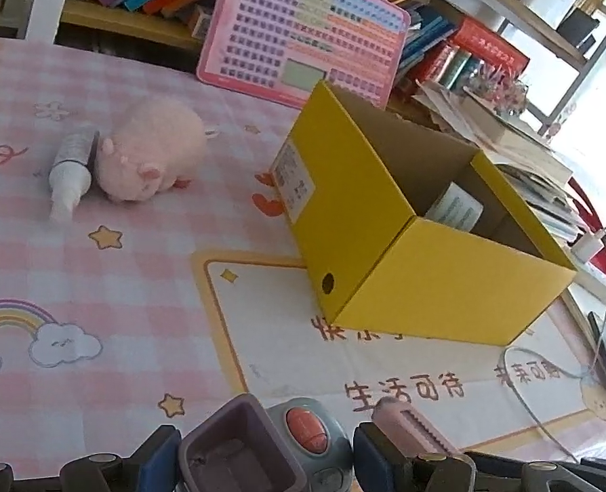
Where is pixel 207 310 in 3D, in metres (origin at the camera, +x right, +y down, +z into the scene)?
(-0.068, 0.045, 0.353)

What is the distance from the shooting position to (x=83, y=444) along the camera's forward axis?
0.767 feet

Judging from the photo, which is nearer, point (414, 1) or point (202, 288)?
point (202, 288)

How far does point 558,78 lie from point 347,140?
0.902 meters

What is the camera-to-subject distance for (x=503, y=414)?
0.430 metres

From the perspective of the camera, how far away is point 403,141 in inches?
22.04

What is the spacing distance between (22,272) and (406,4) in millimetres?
769

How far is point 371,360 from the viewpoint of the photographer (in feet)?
1.299

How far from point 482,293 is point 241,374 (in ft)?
0.748

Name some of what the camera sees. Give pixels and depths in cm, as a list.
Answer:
- grey toy truck (261, 476): 12.7 cm

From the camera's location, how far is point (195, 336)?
32.8cm

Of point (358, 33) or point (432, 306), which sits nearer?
point (432, 306)

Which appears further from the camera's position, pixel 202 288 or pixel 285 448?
pixel 202 288

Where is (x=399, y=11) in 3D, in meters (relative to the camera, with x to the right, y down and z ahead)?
(0.162, -0.393, 0.769)

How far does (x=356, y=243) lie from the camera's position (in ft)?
1.270

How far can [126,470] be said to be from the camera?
9.4 cm

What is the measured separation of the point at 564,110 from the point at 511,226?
1.932ft

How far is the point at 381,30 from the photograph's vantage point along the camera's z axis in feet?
2.512
